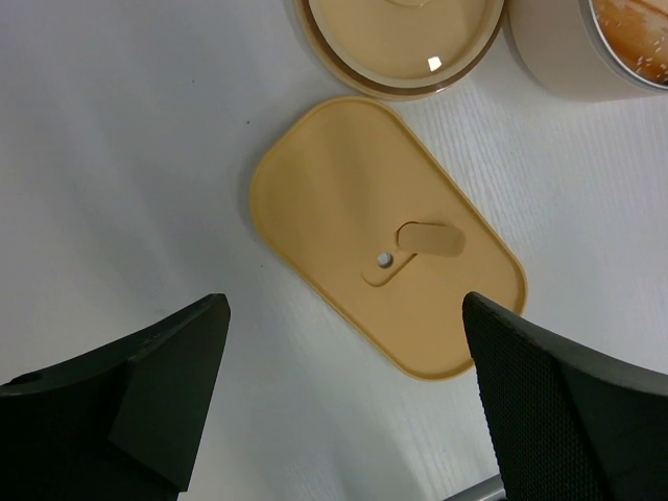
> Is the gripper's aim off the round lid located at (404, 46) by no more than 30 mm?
No
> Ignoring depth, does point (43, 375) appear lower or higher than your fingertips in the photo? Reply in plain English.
Point (43, 375) is lower in the photo.
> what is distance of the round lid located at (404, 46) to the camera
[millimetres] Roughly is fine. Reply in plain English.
217 mm or so.
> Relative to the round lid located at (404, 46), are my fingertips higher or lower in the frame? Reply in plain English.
In the frame, the fingertips appear lower than the round lid located at (404, 46).
